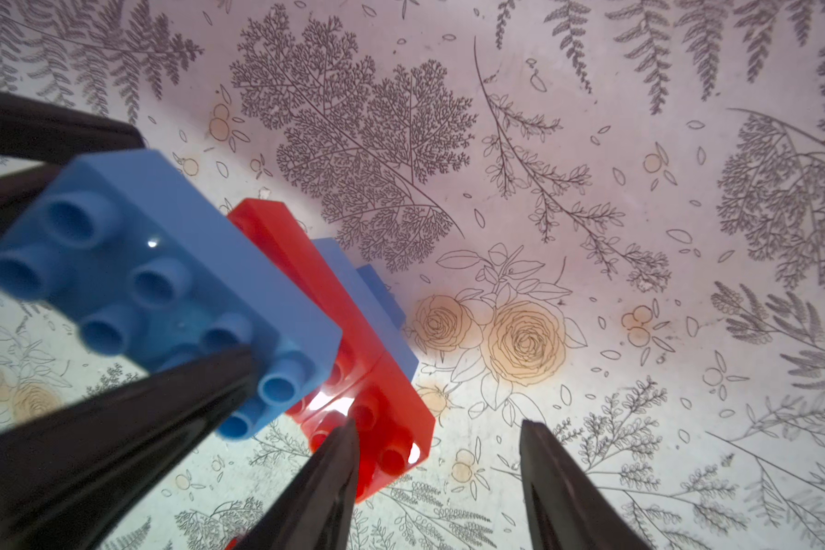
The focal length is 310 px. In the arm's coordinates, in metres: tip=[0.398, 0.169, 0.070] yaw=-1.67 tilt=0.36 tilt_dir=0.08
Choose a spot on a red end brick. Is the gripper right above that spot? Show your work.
Red end brick: pixel (387, 427)
Going straight down, the gripper lands at: (456, 367)
Gap right in the picture ~ -0.020 m
Gap up in the picture ~ 0.004 m
Picture right, in the arm's axes = (cos(yaw), sin(yaw)) = (cos(-1.67), sin(-1.67)) = (-0.099, -0.995)
Picture up, in the arm's axes = (-sin(yaw), cos(yaw)) = (0.995, -0.099)
Move = gap right * picture right + gap up * picture up = -0.020 * (-0.099, -0.995) + 0.004 * (0.995, -0.099) = (0.006, 0.020) m
New position = tip + move = (0.398, 0.169) + (0.006, 0.020) = (0.404, 0.189) m
Length of the move = sqrt(0.006**2 + 0.020**2) = 0.021 m
Lined up (within 0.02 m)? 0.021 >= 0.02, so no
